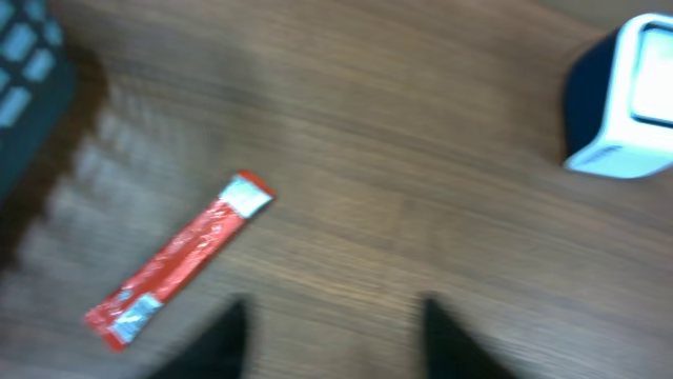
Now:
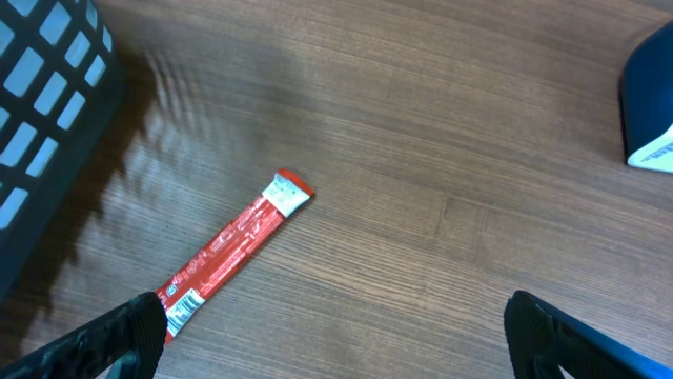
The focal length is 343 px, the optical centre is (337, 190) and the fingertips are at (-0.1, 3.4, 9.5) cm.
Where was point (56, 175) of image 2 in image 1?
out of view
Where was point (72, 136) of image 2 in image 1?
[13, 135]
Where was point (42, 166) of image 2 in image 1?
out of view
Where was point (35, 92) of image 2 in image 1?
out of view
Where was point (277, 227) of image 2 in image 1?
[239, 229]
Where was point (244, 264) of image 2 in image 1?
[204, 266]
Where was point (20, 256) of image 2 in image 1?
out of view
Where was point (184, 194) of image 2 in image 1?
[140, 196]
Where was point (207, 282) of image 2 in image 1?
[165, 286]
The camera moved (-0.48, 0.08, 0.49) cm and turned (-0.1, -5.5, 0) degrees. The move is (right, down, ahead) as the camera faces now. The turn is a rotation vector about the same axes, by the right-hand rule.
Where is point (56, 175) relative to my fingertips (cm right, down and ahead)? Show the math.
In image 1: out of view, so can't triangulate
Estimated depth ≈ 24.1 cm
Right of the camera ≈ -20.1 cm
Down from the camera ≈ -1.1 cm
Offset = (right, down, depth) - fingertips = (-20.1, -1.1, 24.1) - (-0.1, 3.4, 9.5) = (-20.0, -4.5, 14.6) cm
If I closed now, would that point be between the fingertips? no
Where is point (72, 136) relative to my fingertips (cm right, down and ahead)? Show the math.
In image 1: (13, 135)
Lens distortion: small
Corrected for the turn = (13, 135) rotated by (0.1, 5.5, 0) degrees = (70, 139)
Shift in y = 139 - 136 = 3 px, too small to triangulate
Estimated depth ≈ 24.0 cm
Right of the camera ≈ -18.9 cm
Down from the camera ≈ -3.9 cm
Offset = (right, down, depth) - fingertips = (-18.9, -3.9, 24.0) - (-0.1, 3.4, 9.5) = (-18.8, -7.3, 14.5) cm
If I closed now, would that point be between the fingertips? no
